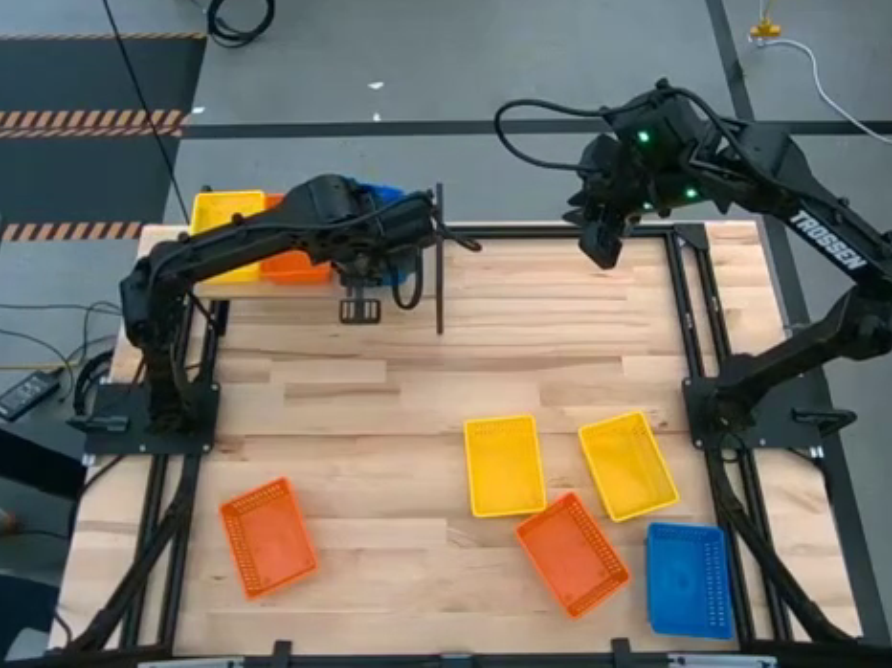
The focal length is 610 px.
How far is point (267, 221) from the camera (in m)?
0.66
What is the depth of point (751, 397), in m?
0.90
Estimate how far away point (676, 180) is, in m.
0.65
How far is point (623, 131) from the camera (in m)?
0.76
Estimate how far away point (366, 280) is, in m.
0.83
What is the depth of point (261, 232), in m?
0.65
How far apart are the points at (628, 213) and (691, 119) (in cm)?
13.9
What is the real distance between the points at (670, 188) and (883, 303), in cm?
24.8
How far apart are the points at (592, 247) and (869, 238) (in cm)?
27.3
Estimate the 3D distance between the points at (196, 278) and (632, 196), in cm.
49.7
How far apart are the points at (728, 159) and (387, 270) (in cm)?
41.6
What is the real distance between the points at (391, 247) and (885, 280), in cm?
51.9
